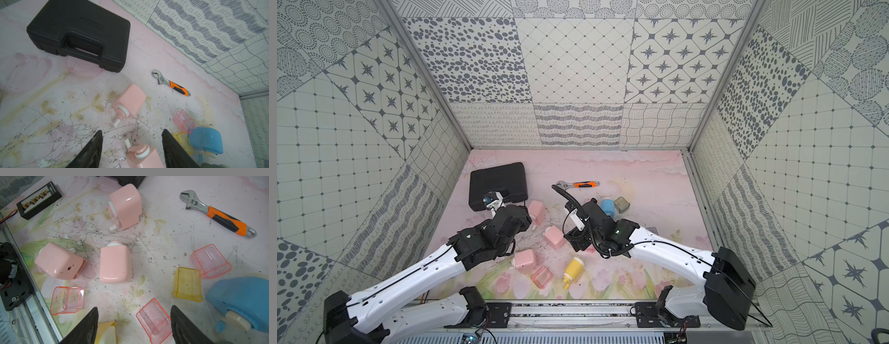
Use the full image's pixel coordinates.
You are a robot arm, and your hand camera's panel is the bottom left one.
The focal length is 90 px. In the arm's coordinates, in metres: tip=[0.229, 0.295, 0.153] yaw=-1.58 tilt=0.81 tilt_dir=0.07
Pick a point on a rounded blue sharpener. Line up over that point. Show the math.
Rounded blue sharpener: at (240, 299)
Going straight down, the gripper lands at: (137, 302)
Offset right in the image: about 0.152 m
Offset up in the image: about 0.010 m
Image right, in the arm's axes = (cos(yaw), sin(yaw)) = (cos(-1.58), sin(-1.58)) = (-0.009, -1.000)
Image up, in the arm's axes = (-sin(yaw), cos(yaw)) = (1.000, -0.009)
Move = offset right * image right + offset up * image up = 0.152 * (-0.009, -1.000) + 0.010 * (1.000, -0.009) = (0.009, -0.152) m
New position = tip + move = (0.229, 0.295) + (0.009, -0.152) = (0.238, 0.143) m
Distance to move = sqrt(0.009^2 + (-0.152)^2) = 0.152 m
Lined up to begin with (within 0.02 m)? 0.152 >= 0.02, so no
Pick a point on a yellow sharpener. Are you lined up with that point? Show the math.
Yellow sharpener: at (106, 333)
Going straight down, the gripper lands at: (137, 302)
Offset right in the image: about -0.050 m
Offset up in the image: about -0.040 m
Image right, in the arm's axes = (cos(yaw), sin(yaw)) = (cos(-1.58), sin(-1.58)) = (-0.009, -1.000)
Image up, in the arm's axes = (-sin(yaw), cos(yaw)) = (1.000, -0.009)
Move = offset right * image right + offset up * image up = -0.050 * (-0.009, -1.000) + (-0.040) * (1.000, -0.009) = (-0.040, 0.050) m
New position = tip + move = (0.229, 0.295) + (-0.040, 0.050) = (0.189, 0.345) m
Distance to move = sqrt((-0.040)^2 + 0.050^2) = 0.064 m
Lined up (within 0.02 m)? 0.064 >= 0.02, so no
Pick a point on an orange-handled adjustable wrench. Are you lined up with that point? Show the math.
Orange-handled adjustable wrench: at (218, 215)
Going straight down, the gripper lands at: (137, 302)
Offset right in the image: about 0.207 m
Offset up in the image: about 0.195 m
Image right, in the arm's axes = (cos(yaw), sin(yaw)) = (cos(-1.58), sin(-1.58)) = (-0.009, -1.000)
Image up, in the arm's axes = (-sin(yaw), cos(yaw)) = (1.000, -0.009)
Move = offset right * image right + offset up * image up = 0.207 * (-0.009, -1.000) + 0.195 * (1.000, -0.009) = (0.193, -0.209) m
New position = tip + move = (0.229, 0.295) + (0.193, -0.209) = (0.422, 0.086) m
Distance to move = sqrt(0.193^2 + (-0.209)^2) = 0.284 m
Lined up (within 0.02 m)? 0.284 >= 0.02, so no
